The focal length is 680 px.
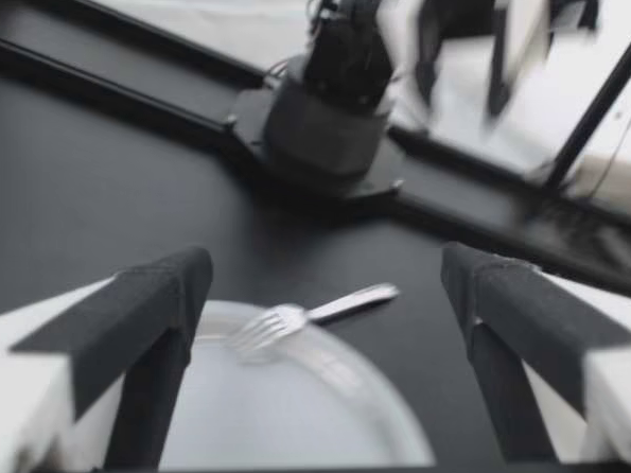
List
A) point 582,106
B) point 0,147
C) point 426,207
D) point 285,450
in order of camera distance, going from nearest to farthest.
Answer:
1. point 285,450
2. point 0,147
3. point 426,207
4. point 582,106

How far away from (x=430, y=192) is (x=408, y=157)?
0.070 meters

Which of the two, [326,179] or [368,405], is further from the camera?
[326,179]

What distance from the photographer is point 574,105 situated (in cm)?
89.0

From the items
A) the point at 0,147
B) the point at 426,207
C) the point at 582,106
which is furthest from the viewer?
the point at 582,106

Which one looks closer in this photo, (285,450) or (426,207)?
(285,450)

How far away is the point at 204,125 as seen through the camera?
0.701 meters

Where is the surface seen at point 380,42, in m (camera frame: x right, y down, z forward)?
(0.058, -0.174, 0.602)

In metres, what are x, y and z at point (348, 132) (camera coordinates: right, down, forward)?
(0.031, -0.100, 0.645)

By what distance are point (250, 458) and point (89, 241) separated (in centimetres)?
22.1

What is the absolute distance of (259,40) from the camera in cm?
95.4

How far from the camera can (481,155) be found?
0.865 m

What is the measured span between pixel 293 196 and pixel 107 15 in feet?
1.128

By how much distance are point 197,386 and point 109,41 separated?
1.606ft

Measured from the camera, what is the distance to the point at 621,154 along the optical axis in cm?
90.2

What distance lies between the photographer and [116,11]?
823mm

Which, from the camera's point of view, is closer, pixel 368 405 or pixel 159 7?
pixel 368 405

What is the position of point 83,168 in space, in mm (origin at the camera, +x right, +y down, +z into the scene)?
(-205, -61, 605)

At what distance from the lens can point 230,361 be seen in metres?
0.488

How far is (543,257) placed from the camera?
0.735 meters

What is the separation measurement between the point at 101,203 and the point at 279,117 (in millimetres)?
195

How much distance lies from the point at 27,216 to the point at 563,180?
643mm

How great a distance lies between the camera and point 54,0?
31.85 inches
